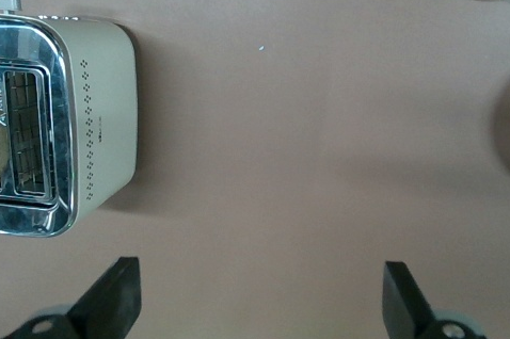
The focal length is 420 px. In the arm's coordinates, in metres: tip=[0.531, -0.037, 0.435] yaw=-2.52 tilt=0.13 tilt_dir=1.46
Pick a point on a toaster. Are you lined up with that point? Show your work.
Toaster: at (58, 74)
Spot straight below the gripper: (307, 114)
Gap right in the picture ≈ -0.250 m
Gap up in the picture ≈ 0.071 m
Picture right, in the arm's axes = (cos(yaw), sin(yaw)) = (cos(-2.52), sin(-2.52)) = (-0.813, -0.582)
Picture up, in the arm's axes = (-sin(yaw), cos(yaw)) = (0.582, -0.813)
Move = gap right × picture right + gap up × picture up = -0.250 × (-0.813, -0.582) + 0.071 × (0.582, -0.813) = (0.245, 0.088) m
Goal = tip + move = (0.531, -0.037) + (0.245, 0.088) = (0.776, 0.051) m
Length of the move = √(0.245² + 0.088²) = 0.260 m
Lined up (within 0.02 m)? 0.260 ≥ 0.02, so no
